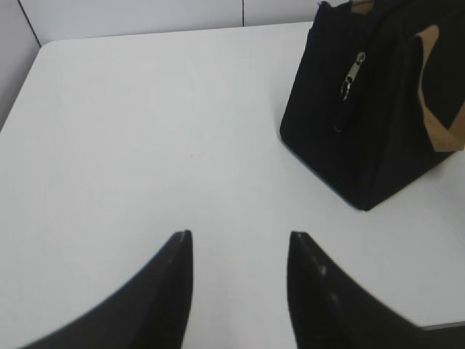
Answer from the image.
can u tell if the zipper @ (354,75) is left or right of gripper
right
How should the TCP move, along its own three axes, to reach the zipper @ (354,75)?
right 4.6 inches, up 1.0 inches and forward 10.3 inches
